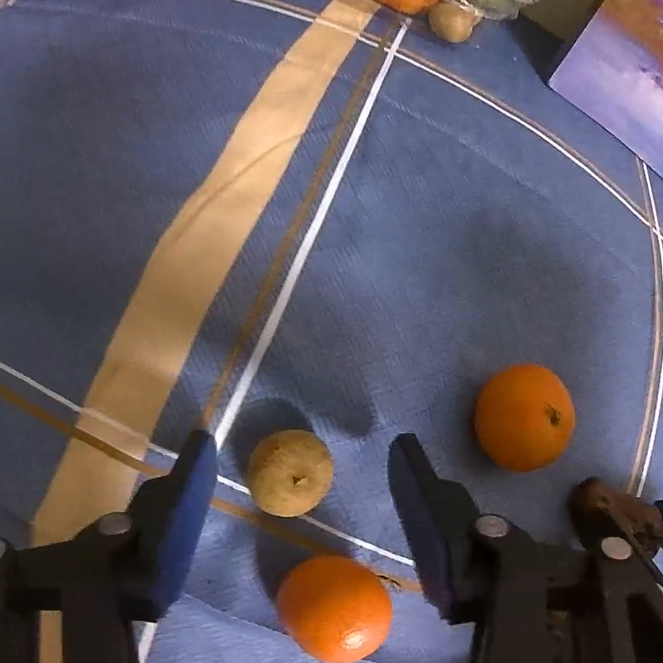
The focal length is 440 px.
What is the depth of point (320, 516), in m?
0.132
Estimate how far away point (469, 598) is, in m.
0.063
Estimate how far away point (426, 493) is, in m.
0.089
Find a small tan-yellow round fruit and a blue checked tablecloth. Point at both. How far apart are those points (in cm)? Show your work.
Small tan-yellow round fruit: pixel (290, 473), depth ≈ 11.7 cm
Blue checked tablecloth: pixel (8, 225), depth ≈ 13.7 cm
Offset in the image plane ≈ 13.4 cm
Depth offset = 13.7 - 11.7 = 2.0 cm
Total distance = √(offset in the image plane² + depth offset²) = √(13.4² + 2.0²) = 13.5 cm
